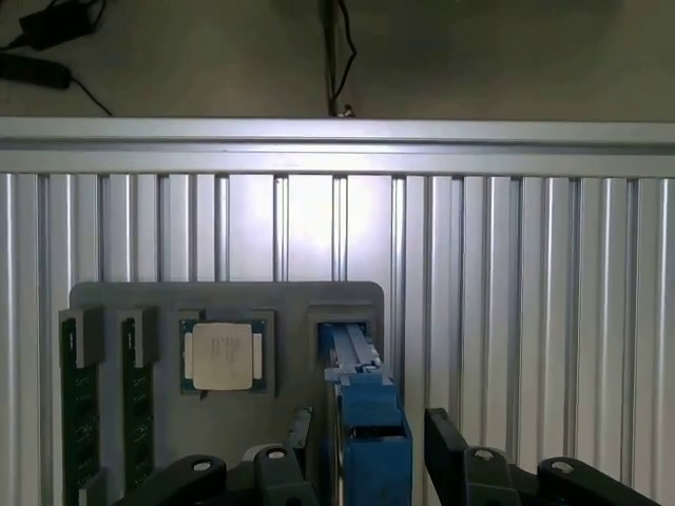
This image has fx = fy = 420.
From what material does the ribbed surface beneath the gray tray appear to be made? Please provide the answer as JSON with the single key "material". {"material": "metal"}
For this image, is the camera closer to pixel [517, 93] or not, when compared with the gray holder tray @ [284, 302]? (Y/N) N
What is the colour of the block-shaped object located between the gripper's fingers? Blue
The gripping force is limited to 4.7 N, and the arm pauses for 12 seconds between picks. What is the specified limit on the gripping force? 4.7 N
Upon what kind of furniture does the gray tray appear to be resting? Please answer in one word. Table
